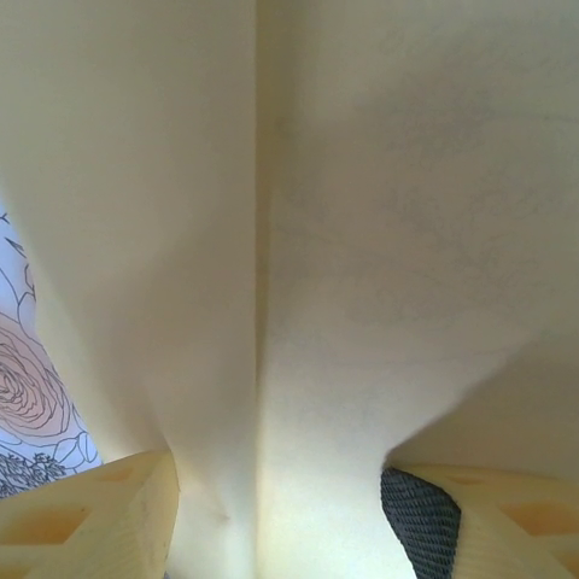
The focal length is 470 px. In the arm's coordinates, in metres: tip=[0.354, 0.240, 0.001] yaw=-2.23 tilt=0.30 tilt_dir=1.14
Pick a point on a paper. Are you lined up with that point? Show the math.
Paper: pixel (460, 153)
Where the gripper would land: (299, 468)
Gap right in the picture: about 0.021 m
Gap up in the picture: about 0.062 m
Picture right, in the arm's axes = (cos(yaw), sin(yaw)) = (cos(-2.23), sin(-2.23)) = (-0.612, -0.790)
Picture up, in the arm's axes = (-sin(yaw), cos(yaw)) = (0.790, -0.612)
Move = gap right * picture right + gap up * picture up = 0.021 * (-0.612, -0.790) + 0.062 * (0.790, -0.612) = (0.036, -0.055) m
Goal = tip + move = (0.354, 0.240) + (0.036, -0.055) = (0.390, 0.185) m
Length of the move = sqrt(0.036^2 + (-0.055)^2) = 0.066 m
Lined up (within 0.02 m)? 0.066 >= 0.02, so no
